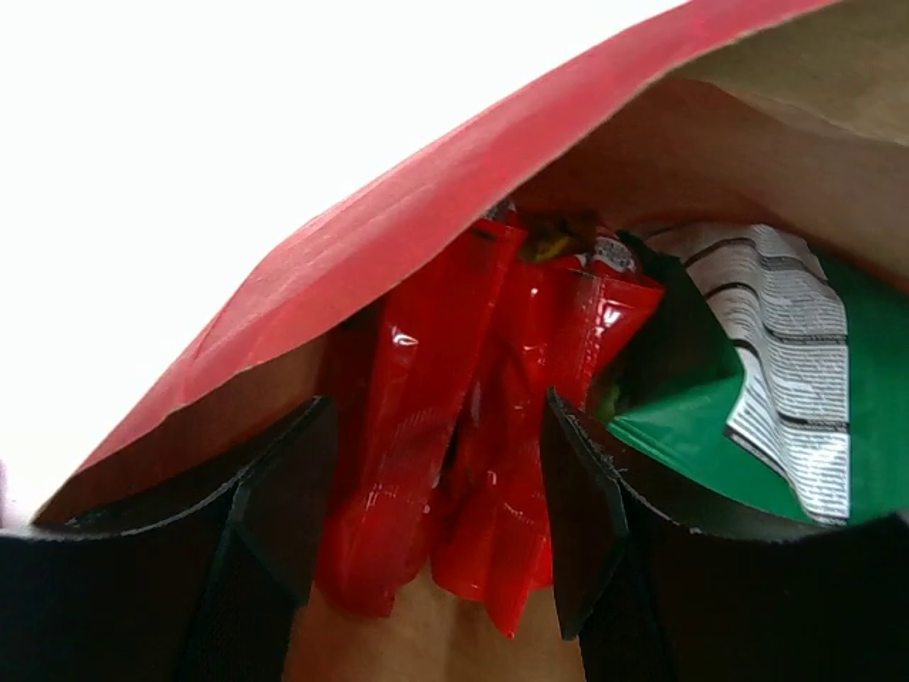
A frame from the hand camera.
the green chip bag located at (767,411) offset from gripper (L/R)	8.6 centimeters right
